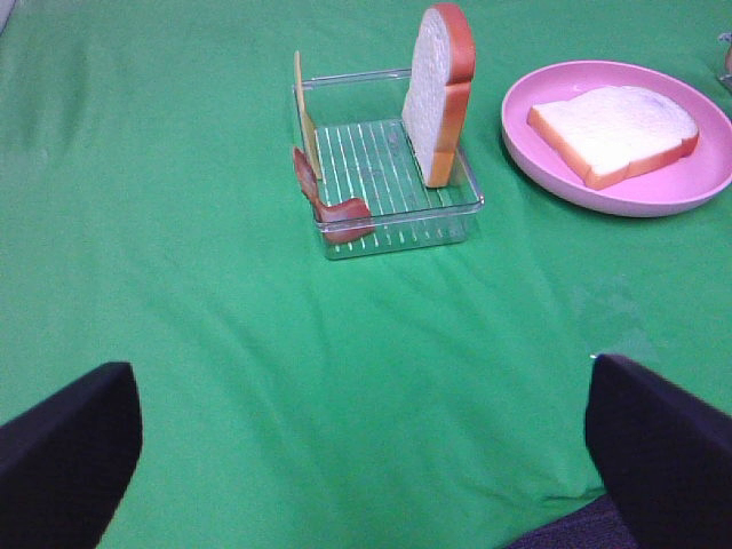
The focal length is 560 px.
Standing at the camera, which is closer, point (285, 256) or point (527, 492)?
point (527, 492)

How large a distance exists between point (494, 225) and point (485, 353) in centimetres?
12.8

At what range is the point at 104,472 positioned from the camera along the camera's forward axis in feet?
0.34

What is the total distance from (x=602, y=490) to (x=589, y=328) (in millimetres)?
117

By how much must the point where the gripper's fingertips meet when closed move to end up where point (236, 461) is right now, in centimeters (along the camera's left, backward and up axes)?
(8.1, -24.0, -10.3)

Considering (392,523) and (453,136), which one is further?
(453,136)

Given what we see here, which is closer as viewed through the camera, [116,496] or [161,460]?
[116,496]

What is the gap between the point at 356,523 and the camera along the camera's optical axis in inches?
13.28

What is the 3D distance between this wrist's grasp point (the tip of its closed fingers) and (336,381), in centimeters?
28.2

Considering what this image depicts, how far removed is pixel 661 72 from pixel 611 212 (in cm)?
19.4

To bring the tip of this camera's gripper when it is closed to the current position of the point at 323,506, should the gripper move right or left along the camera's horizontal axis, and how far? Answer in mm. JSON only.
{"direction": "left", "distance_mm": 25}

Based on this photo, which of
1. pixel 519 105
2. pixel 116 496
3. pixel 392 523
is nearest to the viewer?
pixel 116 496

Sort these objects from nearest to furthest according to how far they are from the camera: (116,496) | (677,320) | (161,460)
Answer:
(116,496)
(161,460)
(677,320)

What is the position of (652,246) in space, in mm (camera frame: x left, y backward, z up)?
(-240, -473, 3)

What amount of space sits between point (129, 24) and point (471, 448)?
2.109 ft

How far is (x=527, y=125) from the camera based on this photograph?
0.56 m

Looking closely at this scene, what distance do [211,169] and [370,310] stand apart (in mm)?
220

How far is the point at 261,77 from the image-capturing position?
2.082ft

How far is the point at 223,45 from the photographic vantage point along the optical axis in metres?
0.68

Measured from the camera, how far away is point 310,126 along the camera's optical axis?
1.692 feet

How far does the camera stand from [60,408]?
94 mm

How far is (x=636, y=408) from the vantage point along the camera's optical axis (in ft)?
0.34

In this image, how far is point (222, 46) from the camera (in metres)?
0.68

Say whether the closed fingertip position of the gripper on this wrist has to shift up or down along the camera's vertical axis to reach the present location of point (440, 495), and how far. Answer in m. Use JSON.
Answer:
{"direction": "down", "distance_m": 0.119}

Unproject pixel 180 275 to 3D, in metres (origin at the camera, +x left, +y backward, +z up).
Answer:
(0.148, -0.457, -0.021)

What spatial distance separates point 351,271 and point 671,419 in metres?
0.37

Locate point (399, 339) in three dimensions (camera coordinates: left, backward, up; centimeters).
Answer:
(-2.6, -41.7, -6.6)
